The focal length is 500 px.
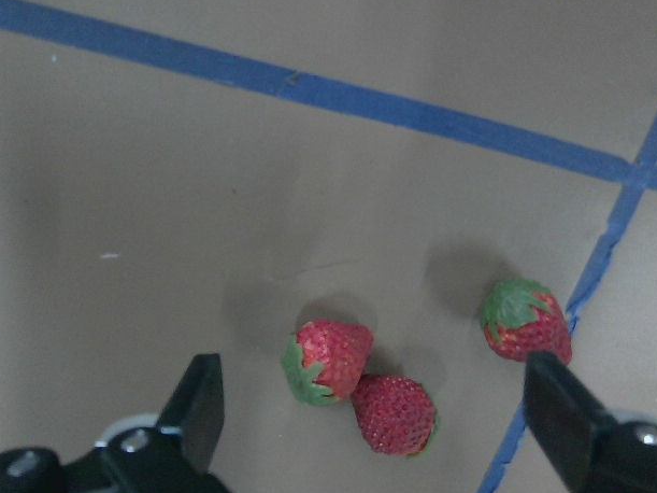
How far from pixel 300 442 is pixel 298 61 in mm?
161

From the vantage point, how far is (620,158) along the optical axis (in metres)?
0.192

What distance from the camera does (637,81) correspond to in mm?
182

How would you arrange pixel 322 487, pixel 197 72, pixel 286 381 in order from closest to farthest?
pixel 197 72 < pixel 286 381 < pixel 322 487

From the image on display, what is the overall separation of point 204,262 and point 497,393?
144 mm

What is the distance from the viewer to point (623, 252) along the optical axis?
0.209 metres

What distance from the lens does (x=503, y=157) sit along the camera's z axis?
0.186 meters

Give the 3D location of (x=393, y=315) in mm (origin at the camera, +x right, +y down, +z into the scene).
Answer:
(27, 29, 207)

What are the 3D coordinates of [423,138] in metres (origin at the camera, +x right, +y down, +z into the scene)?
(0.034, -0.039, 0.180)

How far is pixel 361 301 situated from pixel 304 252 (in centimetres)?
3.2

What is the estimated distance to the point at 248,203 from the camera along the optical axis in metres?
0.182

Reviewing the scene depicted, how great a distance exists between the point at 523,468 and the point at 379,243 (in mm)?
147

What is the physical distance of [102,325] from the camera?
0.633 feet

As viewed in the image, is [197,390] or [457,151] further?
[457,151]

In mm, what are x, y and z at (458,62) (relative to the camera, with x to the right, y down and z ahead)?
(45, -63, 172)

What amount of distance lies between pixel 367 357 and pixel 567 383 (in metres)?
0.101

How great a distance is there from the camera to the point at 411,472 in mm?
241

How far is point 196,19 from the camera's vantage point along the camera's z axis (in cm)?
15.7

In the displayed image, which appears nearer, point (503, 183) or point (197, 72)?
point (197, 72)

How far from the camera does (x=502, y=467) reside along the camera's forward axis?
24.7 cm

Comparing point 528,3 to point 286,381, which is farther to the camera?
point 286,381

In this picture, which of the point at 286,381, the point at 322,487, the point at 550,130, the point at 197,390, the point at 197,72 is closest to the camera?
the point at 197,390

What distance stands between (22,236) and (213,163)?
72 mm
